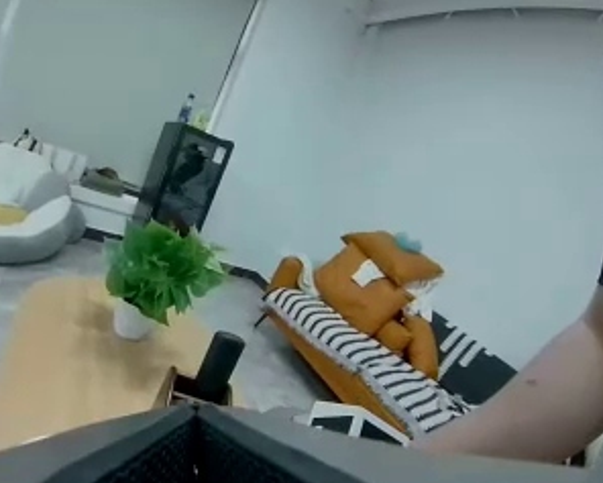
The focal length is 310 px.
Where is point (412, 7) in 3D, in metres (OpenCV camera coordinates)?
(1.040, -1.891, 2.327)

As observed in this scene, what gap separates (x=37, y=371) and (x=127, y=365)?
181mm

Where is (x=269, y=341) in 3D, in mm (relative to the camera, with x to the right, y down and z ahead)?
(-184, 652, 1973)

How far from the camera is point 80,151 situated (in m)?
1.841

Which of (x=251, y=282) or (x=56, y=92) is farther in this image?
(x=251, y=282)

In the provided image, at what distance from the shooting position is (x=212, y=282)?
21.67 inches

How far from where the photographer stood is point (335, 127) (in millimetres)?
2887

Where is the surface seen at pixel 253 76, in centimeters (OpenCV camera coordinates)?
(-31.3, -132.1, 231.4)

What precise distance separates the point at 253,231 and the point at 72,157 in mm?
1637

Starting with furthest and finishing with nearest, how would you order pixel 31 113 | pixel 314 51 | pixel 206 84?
pixel 314 51 > pixel 206 84 > pixel 31 113

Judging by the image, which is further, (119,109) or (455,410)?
(119,109)

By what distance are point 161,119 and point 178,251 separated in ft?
6.792

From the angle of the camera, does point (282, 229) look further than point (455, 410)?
Yes

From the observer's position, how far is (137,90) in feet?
6.414

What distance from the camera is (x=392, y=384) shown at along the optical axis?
132.5 cm

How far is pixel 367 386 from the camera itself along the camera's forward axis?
4.329 feet

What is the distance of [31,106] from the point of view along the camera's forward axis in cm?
152.5

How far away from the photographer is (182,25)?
199.4 centimetres

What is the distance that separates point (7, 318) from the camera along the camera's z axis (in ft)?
2.743

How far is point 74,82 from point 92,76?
14.4cm

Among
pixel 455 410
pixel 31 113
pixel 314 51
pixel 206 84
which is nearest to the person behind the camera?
pixel 455 410

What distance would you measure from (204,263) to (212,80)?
2265mm

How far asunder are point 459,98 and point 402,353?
170.0cm
